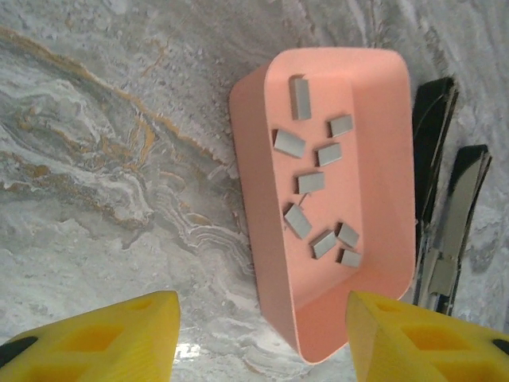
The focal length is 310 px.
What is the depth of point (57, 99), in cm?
13.3
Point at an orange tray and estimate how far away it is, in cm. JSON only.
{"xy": [367, 194], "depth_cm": 26.1}
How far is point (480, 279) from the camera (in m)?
0.479
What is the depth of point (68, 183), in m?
0.139
